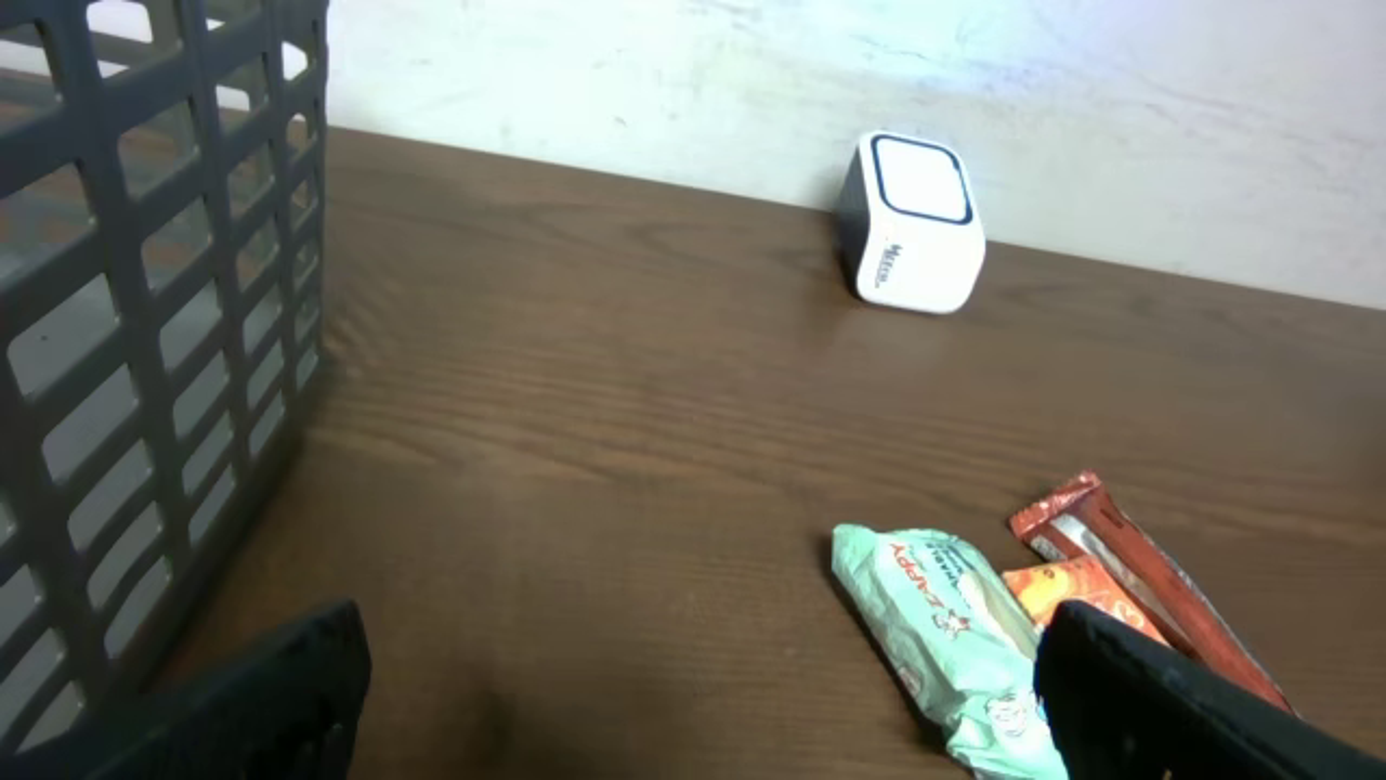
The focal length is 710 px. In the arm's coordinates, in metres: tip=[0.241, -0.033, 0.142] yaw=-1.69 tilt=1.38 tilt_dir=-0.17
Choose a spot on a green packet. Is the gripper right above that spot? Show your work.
Green packet: pixel (936, 605)
Spot straight below the gripper: below the image
Error right in the image ≈ 0.118 m
Error up in the image ≈ 0.104 m
Image right, in the arm's axes = (cos(yaw), sin(yaw)) = (cos(-1.69), sin(-1.69)) = (-0.119, -0.993)
Image up, in the arm's axes = (-sin(yaw), cos(yaw)) = (0.993, -0.119)
Move = error right × image right + error up × image up = 0.118 × (-0.119, -0.993) + 0.104 × (0.993, -0.119) = (0.089, -0.130) m
New position = tip + move = (0.241, -0.033) + (0.089, -0.130) = (0.330, -0.163) m
Length of the move = √(0.089² + (-0.130)²) = 0.158 m
Lined up (within 0.02 m)? 0.158 ≥ 0.02, so no
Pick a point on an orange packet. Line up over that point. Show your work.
Orange packet: pixel (1075, 577)
Spot straight below the gripper: below the image
Error right in the image ≈ 0.198 m
Error up in the image ≈ 0.138 m
Image right, in the arm's axes = (cos(yaw), sin(yaw)) = (cos(-1.69), sin(-1.69)) = (-0.119, -0.993)
Image up, in the arm's axes = (-sin(yaw), cos(yaw)) = (0.993, -0.119)
Move = error right × image right + error up × image up = 0.198 × (-0.119, -0.993) + 0.138 × (0.993, -0.119) = (0.113, -0.213) m
New position = tip + move = (0.241, -0.033) + (0.113, -0.213) = (0.354, -0.246) m
Length of the move = √(0.113² + (-0.213)²) = 0.241 m
Lined up before the move (within 0.02 m)? 0.241 ≥ 0.02, so no
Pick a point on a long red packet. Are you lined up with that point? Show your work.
Long red packet: pixel (1070, 527)
Spot straight below the gripper: below the image
Error right in the image ≈ 0.216 m
Error up in the image ≈ 0.174 m
Image right, in the arm's axes = (cos(yaw), sin(yaw)) = (cos(-1.69), sin(-1.69)) = (-0.119, -0.993)
Image up, in the arm's axes = (-sin(yaw), cos(yaw)) = (0.993, -0.119)
Move = error right × image right + error up × image up = 0.216 × (-0.119, -0.993) + 0.174 × (0.993, -0.119) = (0.147, -0.235) m
New position = tip + move = (0.241, -0.033) + (0.147, -0.235) = (0.388, -0.268) m
Length of the move = √(0.147² + (-0.235)²) = 0.277 m
Lined up (within 0.02 m)? 0.277 ≥ 0.02, so no
